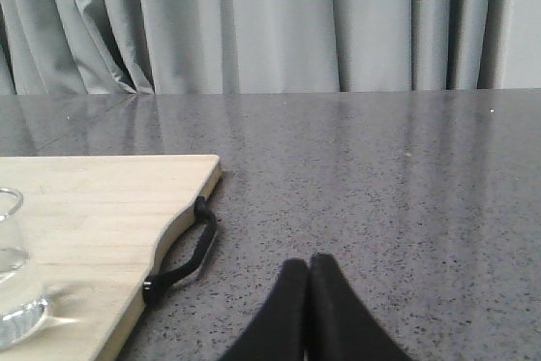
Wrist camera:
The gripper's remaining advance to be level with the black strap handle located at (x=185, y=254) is 17.6 centimetres.
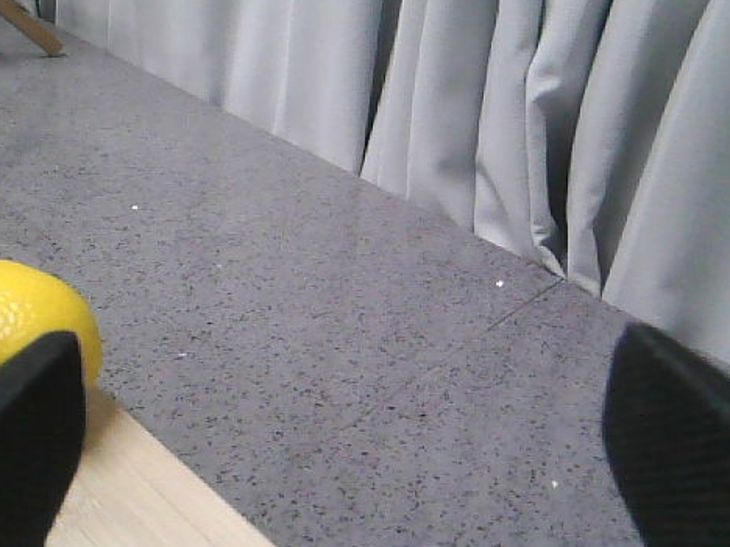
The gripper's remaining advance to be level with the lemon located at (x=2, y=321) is 16.0 centimetres.
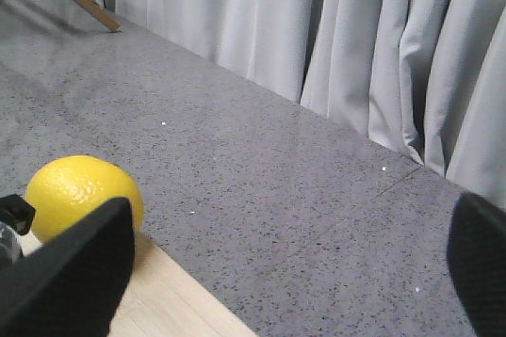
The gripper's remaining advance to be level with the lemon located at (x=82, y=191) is 16.0 centimetres.
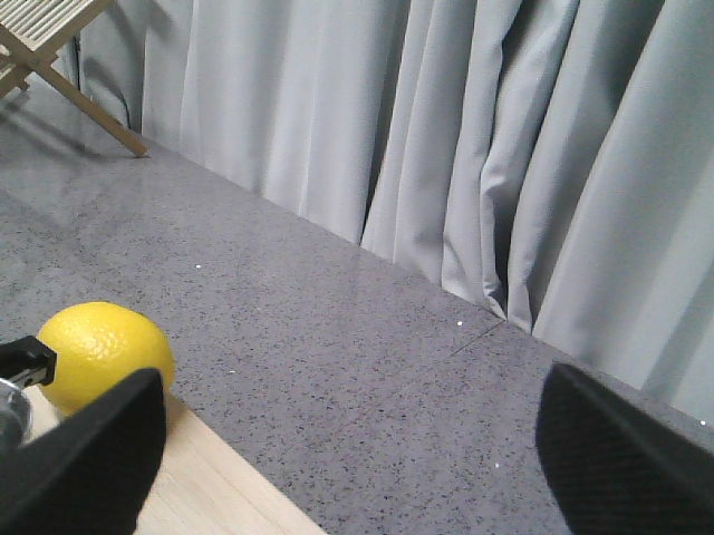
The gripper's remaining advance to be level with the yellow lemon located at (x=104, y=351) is 15.8 centimetres.
